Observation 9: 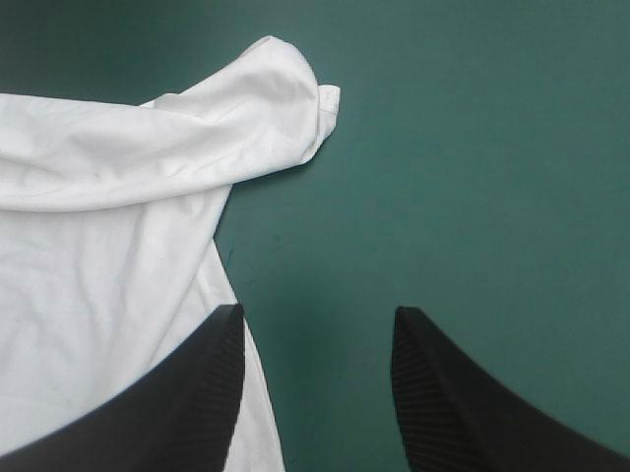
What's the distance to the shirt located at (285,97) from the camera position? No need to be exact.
38 centimeters
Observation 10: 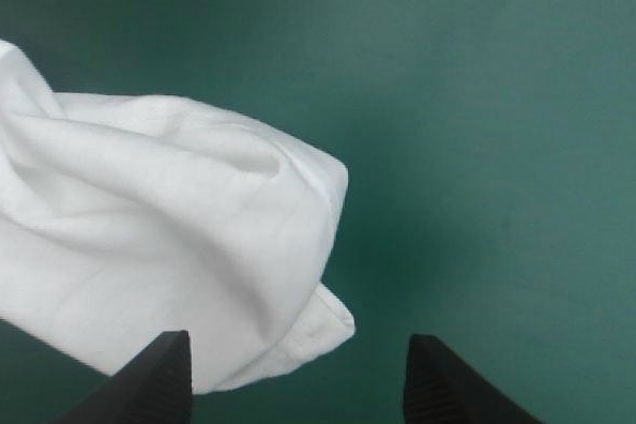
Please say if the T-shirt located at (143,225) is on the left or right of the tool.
Left
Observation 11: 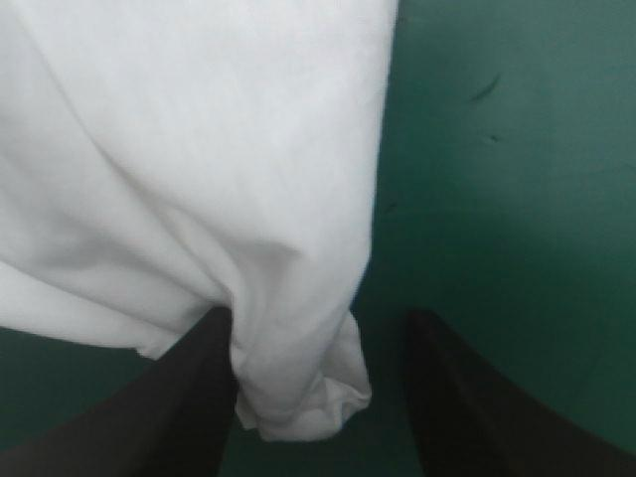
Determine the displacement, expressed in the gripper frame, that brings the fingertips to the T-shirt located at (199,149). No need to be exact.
2 centimeters to the left, 5 centimeters up, 1 centimeter back
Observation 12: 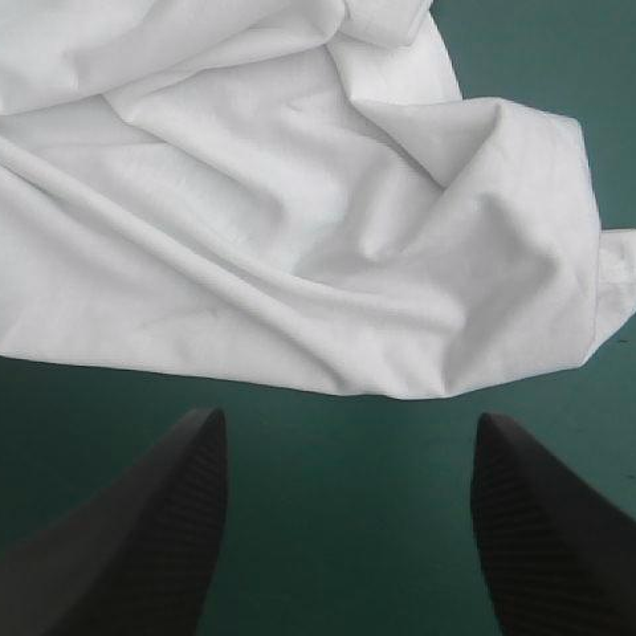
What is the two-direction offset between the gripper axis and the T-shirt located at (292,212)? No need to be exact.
2 centimeters to the left, 1 centimeter up
